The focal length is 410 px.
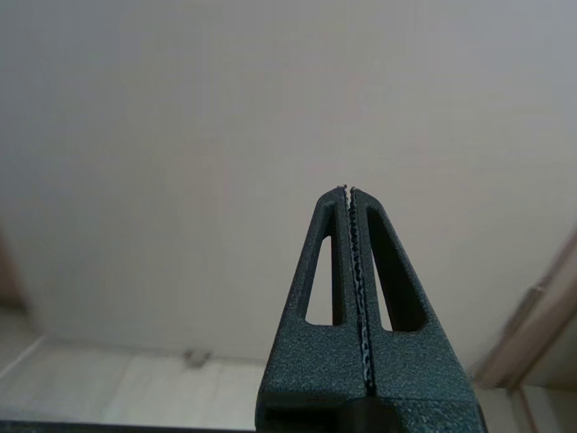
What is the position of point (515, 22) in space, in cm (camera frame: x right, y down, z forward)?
(24.7, -21.1, 43.8)

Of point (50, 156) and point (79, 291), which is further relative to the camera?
point (79, 291)

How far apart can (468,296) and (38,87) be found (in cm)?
72.7

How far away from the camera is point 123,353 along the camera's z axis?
87.5cm

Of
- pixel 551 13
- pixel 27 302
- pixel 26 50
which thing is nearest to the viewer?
pixel 551 13

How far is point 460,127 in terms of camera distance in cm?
51.6

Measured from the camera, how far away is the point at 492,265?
0.655 meters

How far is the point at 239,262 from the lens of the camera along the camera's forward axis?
697 millimetres

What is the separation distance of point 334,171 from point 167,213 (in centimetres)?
26.8

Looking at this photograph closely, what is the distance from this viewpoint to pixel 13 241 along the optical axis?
28.26 inches

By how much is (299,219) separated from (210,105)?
21.0 cm

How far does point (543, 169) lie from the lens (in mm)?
540

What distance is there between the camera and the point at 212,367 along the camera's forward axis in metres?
0.858

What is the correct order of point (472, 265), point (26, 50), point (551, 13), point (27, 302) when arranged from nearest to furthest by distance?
1. point (551, 13)
2. point (26, 50)
3. point (472, 265)
4. point (27, 302)

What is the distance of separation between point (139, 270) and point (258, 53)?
43.7cm

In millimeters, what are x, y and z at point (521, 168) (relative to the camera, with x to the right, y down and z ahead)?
(316, -65, 543)

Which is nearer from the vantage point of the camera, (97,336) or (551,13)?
(551,13)

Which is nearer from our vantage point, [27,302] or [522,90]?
[522,90]

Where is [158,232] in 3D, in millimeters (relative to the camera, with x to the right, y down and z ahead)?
(-209, 27, 674)

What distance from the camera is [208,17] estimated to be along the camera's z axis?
47.2 centimetres

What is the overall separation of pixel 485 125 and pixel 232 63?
1.065ft

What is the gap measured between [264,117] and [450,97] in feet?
0.767

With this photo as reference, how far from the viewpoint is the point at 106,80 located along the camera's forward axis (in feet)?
1.747
